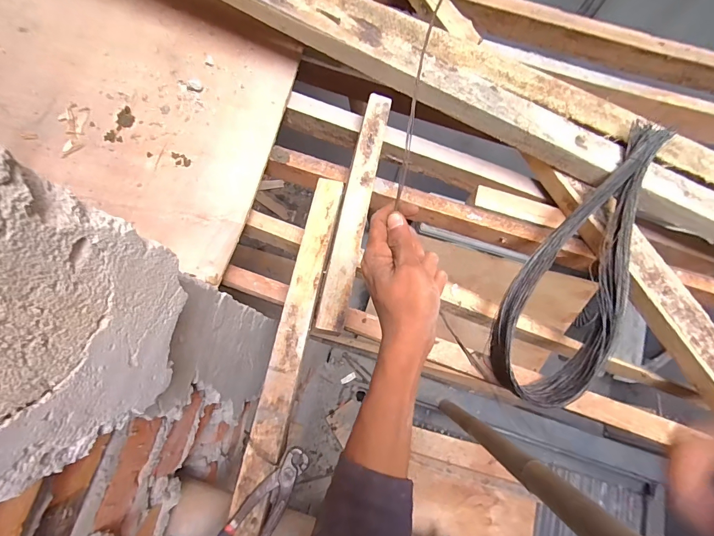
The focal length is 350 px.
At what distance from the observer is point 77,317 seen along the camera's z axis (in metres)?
0.15

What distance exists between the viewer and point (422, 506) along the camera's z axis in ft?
5.69

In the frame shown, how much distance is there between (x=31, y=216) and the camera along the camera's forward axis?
0.12 metres

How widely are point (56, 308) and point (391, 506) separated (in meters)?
0.23

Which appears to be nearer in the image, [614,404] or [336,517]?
[336,517]

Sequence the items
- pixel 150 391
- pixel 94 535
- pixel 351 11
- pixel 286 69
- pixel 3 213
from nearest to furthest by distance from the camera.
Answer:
pixel 3 213 < pixel 150 391 < pixel 94 535 < pixel 351 11 < pixel 286 69

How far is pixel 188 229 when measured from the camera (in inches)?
19.26

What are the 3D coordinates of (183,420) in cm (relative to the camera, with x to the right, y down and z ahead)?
(-18.3, 16.1, 37.3)

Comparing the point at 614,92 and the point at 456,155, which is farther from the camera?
the point at 614,92

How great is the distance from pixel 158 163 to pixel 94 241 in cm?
45.0

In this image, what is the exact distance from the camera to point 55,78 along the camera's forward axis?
0.57 m

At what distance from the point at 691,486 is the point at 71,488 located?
35.5 cm

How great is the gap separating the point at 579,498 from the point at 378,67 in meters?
0.96

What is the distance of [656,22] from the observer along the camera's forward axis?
0.99 m

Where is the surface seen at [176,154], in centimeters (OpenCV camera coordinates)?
(-27.7, -17.4, 54.1)

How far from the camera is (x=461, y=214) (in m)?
0.56

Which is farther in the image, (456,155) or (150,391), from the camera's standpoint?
(456,155)

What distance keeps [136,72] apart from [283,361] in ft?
1.75

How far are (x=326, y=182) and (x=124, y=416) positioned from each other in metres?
0.37

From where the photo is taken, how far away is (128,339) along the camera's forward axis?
0.631 feet

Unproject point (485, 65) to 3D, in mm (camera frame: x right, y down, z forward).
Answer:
(195, -308, 538)

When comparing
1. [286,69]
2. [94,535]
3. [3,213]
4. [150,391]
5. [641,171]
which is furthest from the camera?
[286,69]

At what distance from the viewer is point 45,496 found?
0.19m
